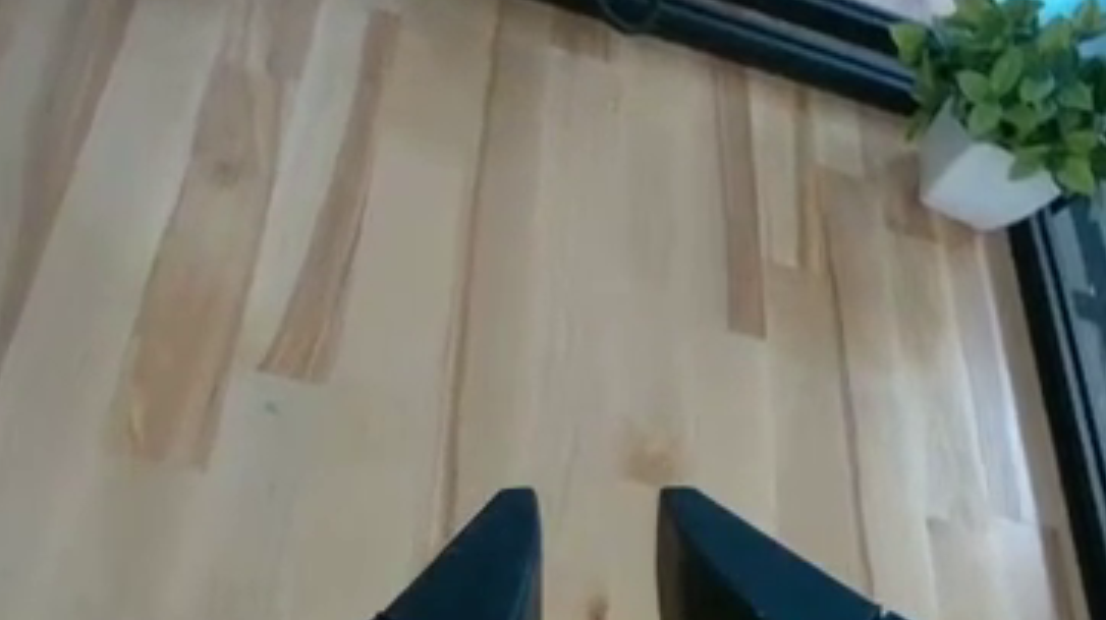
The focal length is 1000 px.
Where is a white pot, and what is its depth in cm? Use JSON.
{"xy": [970, 190], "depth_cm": 59.8}
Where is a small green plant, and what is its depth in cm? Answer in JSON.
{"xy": [1058, 87], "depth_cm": 51.4}
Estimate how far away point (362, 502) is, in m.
0.42
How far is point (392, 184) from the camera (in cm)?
49.9
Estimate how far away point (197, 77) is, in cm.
48.9
